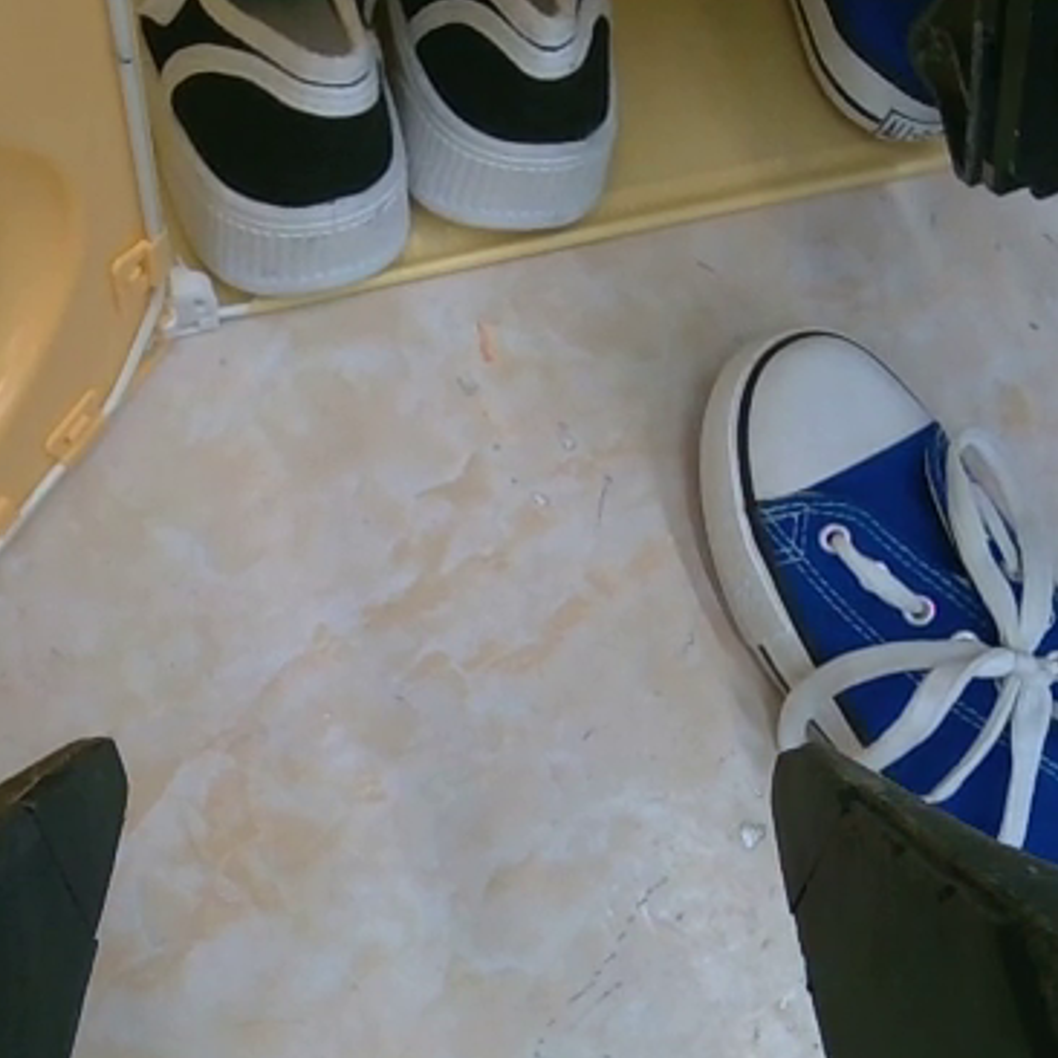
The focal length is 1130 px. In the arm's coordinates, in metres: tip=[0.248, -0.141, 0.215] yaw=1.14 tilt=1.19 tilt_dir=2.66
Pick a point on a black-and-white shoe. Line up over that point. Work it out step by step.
Black-and-white shoe: pixel (276, 134)
Where the gripper would land: (366, 903)
Error right in the image ~ -0.035 m
Error up in the image ~ 0.208 m
Image right, in the arm's axes = (cos(yaw), sin(yaw)) = (cos(1.14), sin(1.14)) = (0.418, 0.909)
Image up, in the arm's axes = (-sin(yaw), cos(yaw)) = (-0.909, 0.418)
Move = error right * image right + error up * image up = -0.035 * (0.418, 0.909) + 0.208 * (-0.909, 0.418) = (-0.204, 0.055) m
Goal = tip + move = (0.248, -0.141) + (-0.204, 0.055) = (0.044, -0.086) m
Length of the move = sqrt((-0.204)**2 + 0.055**2) = 0.211 m
Already lined up (within 0.02 m)? 0.211 >= 0.02, so no
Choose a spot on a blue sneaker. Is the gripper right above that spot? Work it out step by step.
Blue sneaker: pixel (880, 553)
Where the gripper would land: (366, 903)
Error right in the image ~ 0.156 m
Error up in the image ~ 0.106 m
Image right, in the arm's axes = (cos(yaw), sin(yaw)) = (cos(1.14), sin(1.14)) = (0.418, 0.909)
Image up, in the arm's axes = (-sin(yaw), cos(yaw)) = (-0.909, 0.418)
Move = error right * image right + error up * image up = 0.156 * (0.418, 0.909) + 0.106 * (-0.909, 0.418) = (-0.031, 0.186) m
Goal = tip + move = (0.248, -0.141) + (-0.031, 0.186) = (0.217, 0.045) m
Length of the move = sqrt((-0.031)**2 + 0.186**2) = 0.189 m
Lined up (within 0.02 m)? 0.189 >= 0.02, so no
